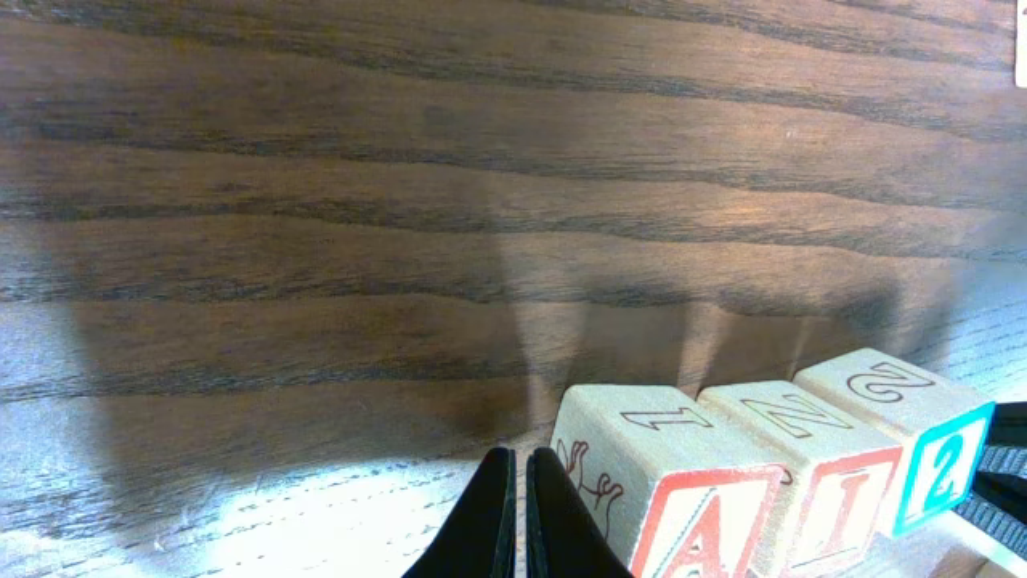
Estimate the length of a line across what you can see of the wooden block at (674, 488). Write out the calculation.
Physical size ≈ 4.0 cm
Opposite edges: (552, 441), (763, 523)
Size in the image = √((763 − 552)² + (523 − 441)²) = 226 px
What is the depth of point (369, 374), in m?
0.088
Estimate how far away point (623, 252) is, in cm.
10.1
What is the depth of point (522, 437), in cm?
10.5
